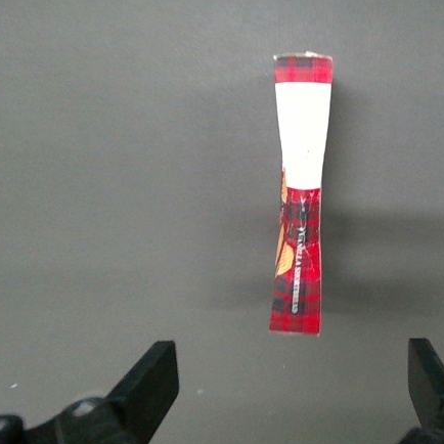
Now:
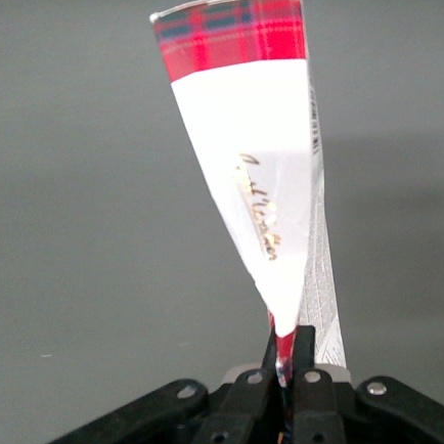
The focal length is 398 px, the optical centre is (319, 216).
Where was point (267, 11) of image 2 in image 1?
moved
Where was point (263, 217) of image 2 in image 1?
moved
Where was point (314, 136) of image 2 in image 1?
moved
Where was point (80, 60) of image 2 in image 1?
out of view
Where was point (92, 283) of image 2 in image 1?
[97, 298]
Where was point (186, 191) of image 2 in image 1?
[243, 189]
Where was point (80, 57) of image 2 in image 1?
out of view
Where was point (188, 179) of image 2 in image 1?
[248, 173]
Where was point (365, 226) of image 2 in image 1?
out of view
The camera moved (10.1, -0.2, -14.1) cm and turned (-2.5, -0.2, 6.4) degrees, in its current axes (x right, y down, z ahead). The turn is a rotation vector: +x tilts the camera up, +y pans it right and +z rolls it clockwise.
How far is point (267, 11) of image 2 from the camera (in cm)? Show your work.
In image 1: it moved, so can't triangulate
Depth by eye ≈ 11.6 cm
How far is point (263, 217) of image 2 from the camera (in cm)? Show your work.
In image 1: it moved, so can't triangulate
Depth by eye ≈ 12.8 cm
